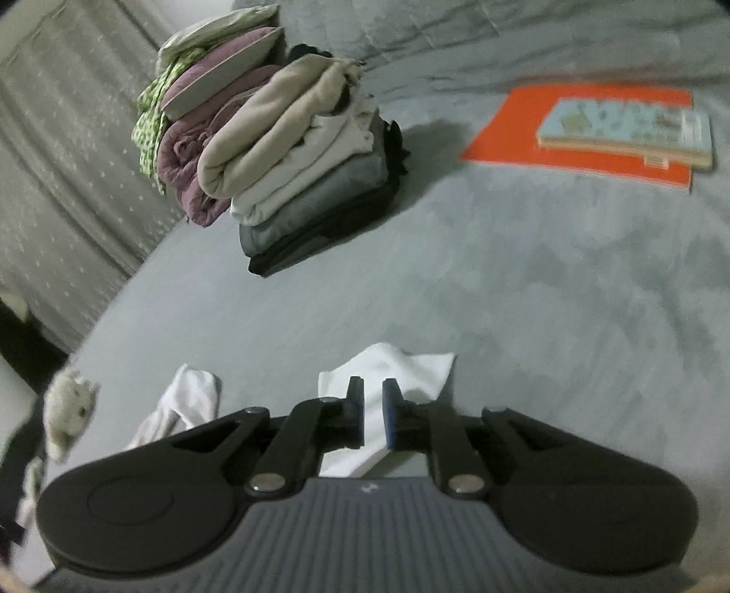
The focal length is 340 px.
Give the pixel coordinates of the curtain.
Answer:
(58, 173)

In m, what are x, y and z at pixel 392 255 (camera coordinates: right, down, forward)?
(0.021, -0.040, 0.287)

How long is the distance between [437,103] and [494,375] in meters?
0.450

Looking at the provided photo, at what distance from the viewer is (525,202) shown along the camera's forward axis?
234 millimetres

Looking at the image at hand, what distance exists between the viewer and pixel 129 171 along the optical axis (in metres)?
1.825

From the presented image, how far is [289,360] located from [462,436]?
0.719ft

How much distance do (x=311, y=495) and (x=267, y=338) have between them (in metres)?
0.276

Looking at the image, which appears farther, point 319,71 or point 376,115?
point 376,115

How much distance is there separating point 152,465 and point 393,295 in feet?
0.702

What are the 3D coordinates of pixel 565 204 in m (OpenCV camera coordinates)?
(0.143, -0.071, 0.208)

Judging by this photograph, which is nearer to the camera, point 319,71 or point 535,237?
point 535,237

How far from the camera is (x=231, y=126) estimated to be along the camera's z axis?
283 mm

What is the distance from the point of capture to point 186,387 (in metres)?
0.302

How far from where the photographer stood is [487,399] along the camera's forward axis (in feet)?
0.523

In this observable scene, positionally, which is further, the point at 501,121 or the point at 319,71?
the point at 501,121

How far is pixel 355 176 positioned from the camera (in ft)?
1.007

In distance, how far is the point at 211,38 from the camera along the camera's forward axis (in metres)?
0.677

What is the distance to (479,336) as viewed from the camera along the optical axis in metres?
0.187
